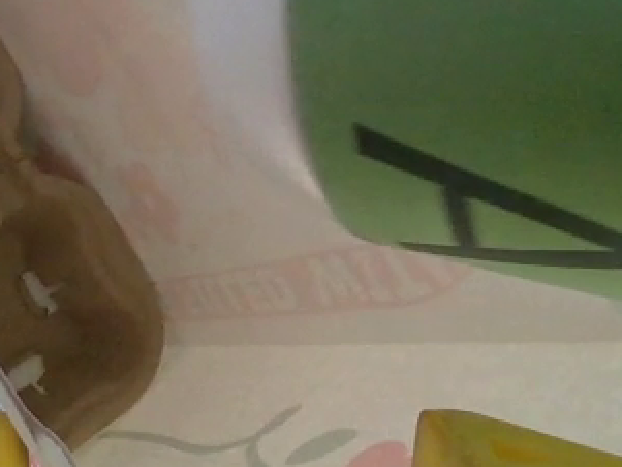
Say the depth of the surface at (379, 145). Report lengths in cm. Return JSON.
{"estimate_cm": 8.8}

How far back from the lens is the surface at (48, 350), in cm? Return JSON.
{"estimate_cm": 32.8}

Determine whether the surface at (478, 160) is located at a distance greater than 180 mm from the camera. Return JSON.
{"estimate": false}

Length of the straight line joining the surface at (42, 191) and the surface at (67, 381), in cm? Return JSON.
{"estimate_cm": 7.7}

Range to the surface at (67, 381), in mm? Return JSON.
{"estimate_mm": 323}

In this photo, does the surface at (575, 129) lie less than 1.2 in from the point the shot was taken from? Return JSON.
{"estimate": false}

